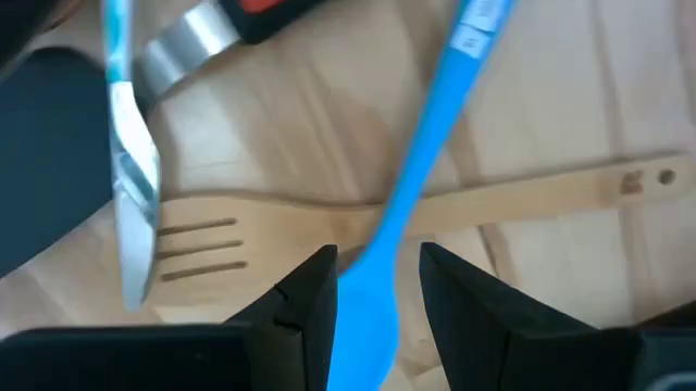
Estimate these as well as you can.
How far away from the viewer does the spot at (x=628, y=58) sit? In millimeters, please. 171
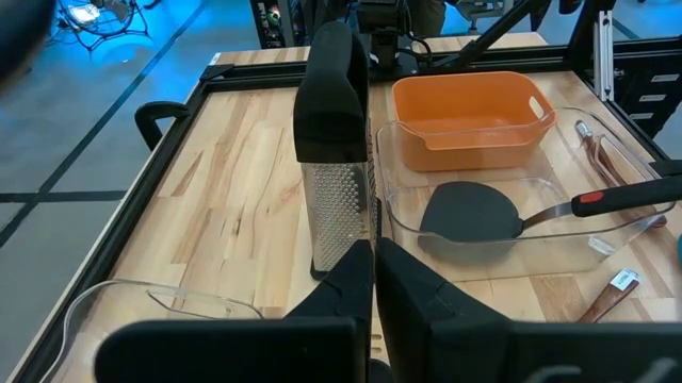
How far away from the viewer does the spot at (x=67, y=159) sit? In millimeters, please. 2014
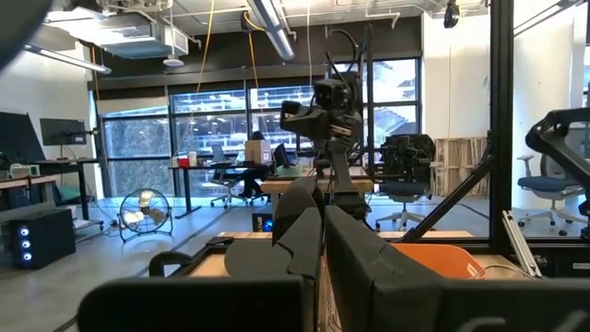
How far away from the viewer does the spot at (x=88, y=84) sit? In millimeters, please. 4908
